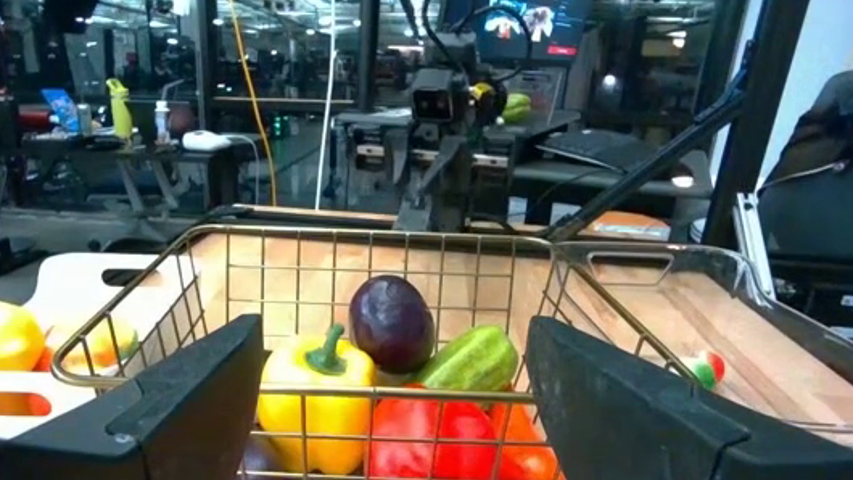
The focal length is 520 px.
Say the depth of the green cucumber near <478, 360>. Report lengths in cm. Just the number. 36.0
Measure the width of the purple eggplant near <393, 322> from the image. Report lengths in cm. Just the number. 6.7
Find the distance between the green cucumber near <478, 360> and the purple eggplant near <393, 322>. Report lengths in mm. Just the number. 70
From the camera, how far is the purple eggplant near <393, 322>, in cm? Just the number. 33.9
